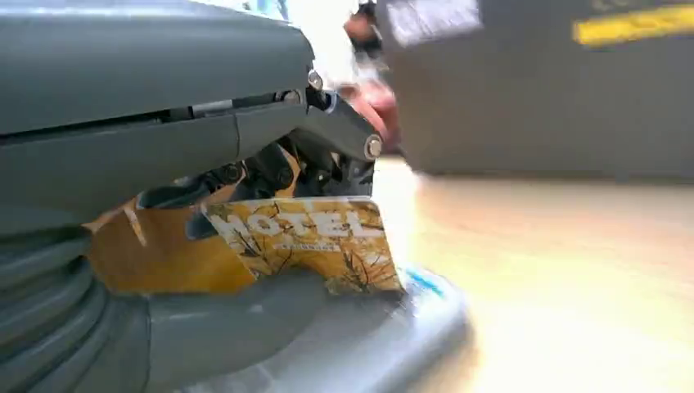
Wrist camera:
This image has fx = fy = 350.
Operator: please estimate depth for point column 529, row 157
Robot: about 28.6 centimetres
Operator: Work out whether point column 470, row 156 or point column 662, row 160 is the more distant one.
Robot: point column 470, row 156
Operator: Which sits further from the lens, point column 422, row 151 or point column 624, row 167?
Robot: point column 422, row 151
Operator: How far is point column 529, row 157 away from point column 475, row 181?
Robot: about 4.6 centimetres
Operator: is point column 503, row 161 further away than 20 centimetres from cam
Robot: yes
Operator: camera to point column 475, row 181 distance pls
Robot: about 30.5 centimetres
